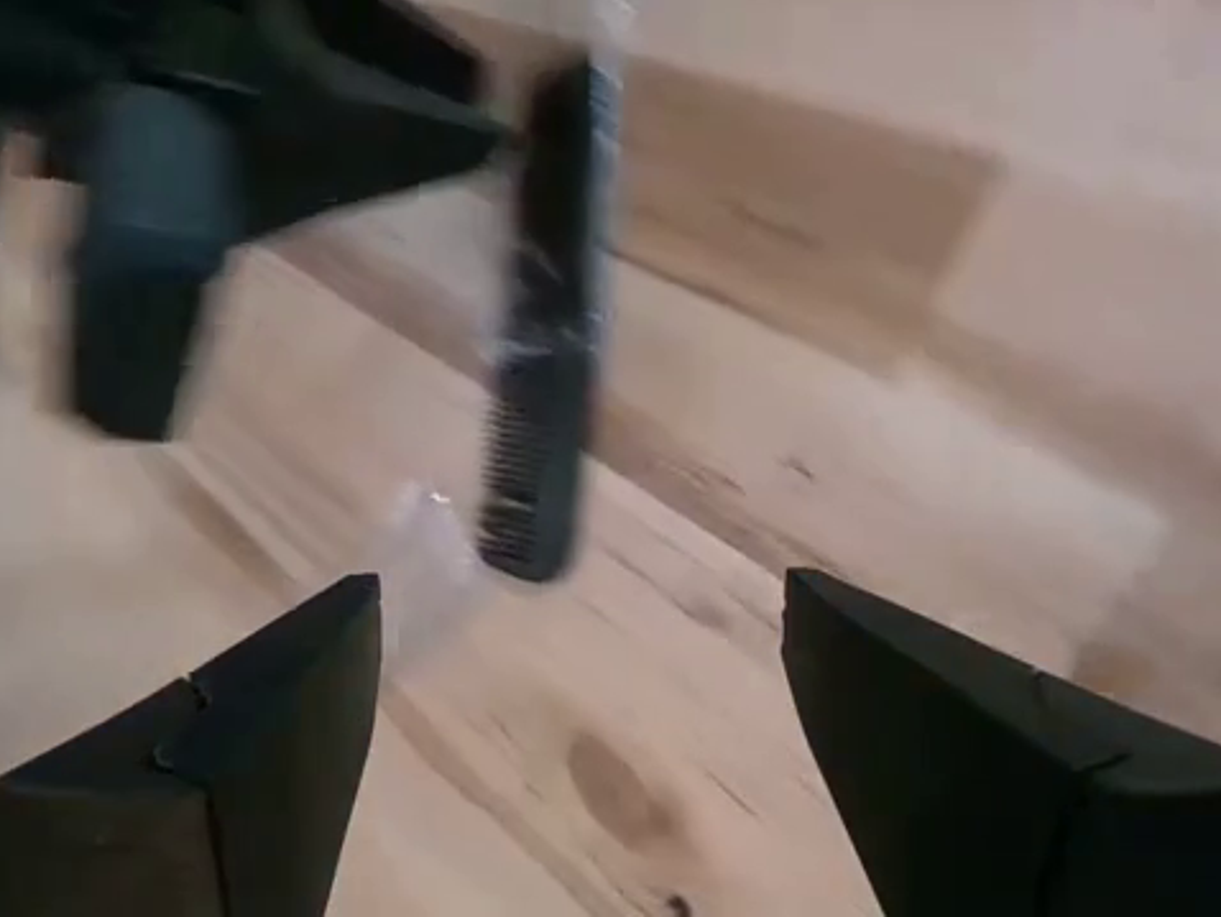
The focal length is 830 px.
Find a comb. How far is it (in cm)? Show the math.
Position in the image: (532, 381)
Opposite edges: (524, 578), (584, 52)
Apparent size = √((584 - 524)² + (578 - 52)²) = 529 px
Real size ≈ 13.3 cm
Distance from the camera = focal length · real size / apparent size = 830 · 13.3 / 529 = 20.9 cm
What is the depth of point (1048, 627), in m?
0.142
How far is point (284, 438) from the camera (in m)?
0.276
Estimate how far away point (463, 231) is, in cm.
22.9
